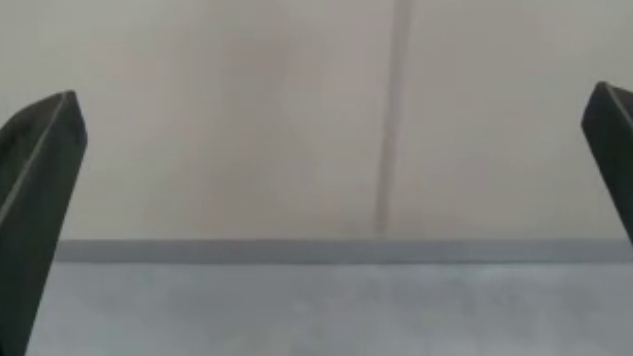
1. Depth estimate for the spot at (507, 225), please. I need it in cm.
78.6
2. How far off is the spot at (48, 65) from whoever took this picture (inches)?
24.1
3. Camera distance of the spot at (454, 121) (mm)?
672
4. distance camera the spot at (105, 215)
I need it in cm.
75.6
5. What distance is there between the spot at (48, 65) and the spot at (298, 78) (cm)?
23.6
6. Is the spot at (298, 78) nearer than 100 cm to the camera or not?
yes
